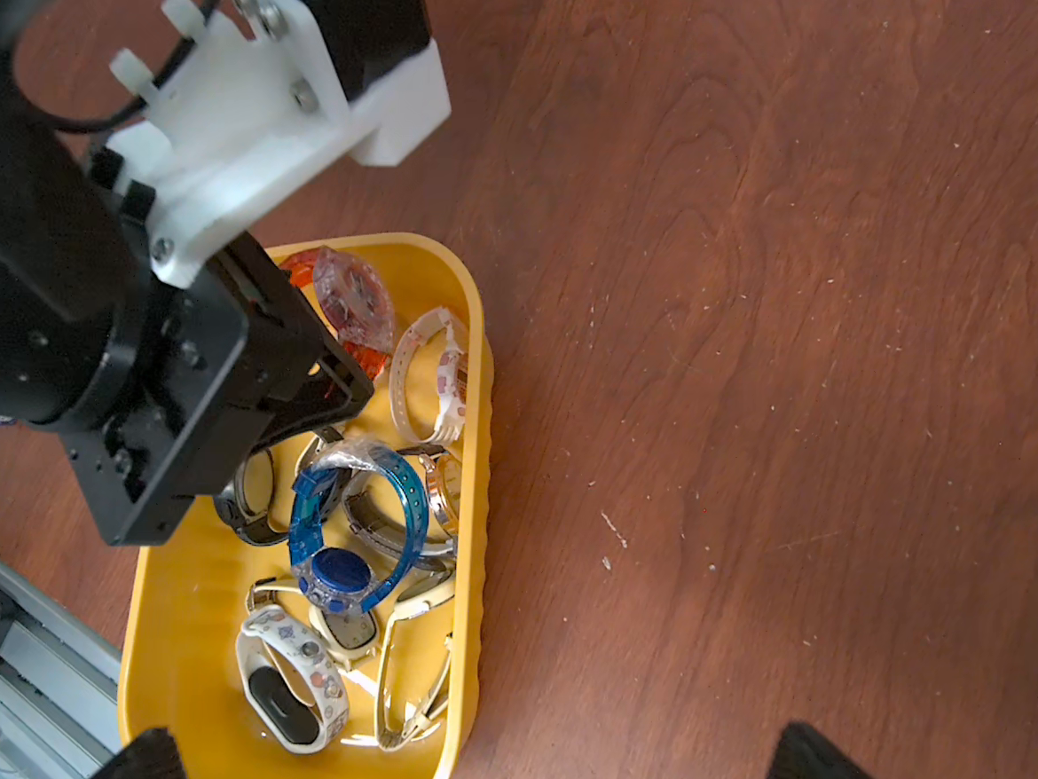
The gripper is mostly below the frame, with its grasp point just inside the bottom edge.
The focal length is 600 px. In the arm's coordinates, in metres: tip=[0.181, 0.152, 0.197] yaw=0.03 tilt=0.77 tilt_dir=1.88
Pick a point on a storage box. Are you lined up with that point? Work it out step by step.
Storage box: pixel (209, 657)
Spot straight below the gripper: (595, 660)
Error right in the image ≈ -0.187 m
Error up in the image ≈ -0.001 m
Image right, in the arm's axes = (cos(yaw), sin(yaw)) = (cos(0.03), sin(0.03)) = (1.000, 0.030)
Image up, in the arm's axes = (-sin(yaw), cos(yaw)) = (-0.030, 1.000)
Move = error right · image right + error up · image up = -0.187 · (1.000, 0.030) + (-0.001) · (-0.030, 1.000) = (-0.187, -0.007) m
New position = tip + move = (0.181, 0.152) + (-0.187, -0.007) = (-0.006, 0.145) m
Length of the move = √((-0.187)² + (-0.007)²) = 0.187 m
Lined up (within 0.02 m)? 0.187 ≥ 0.02, so no
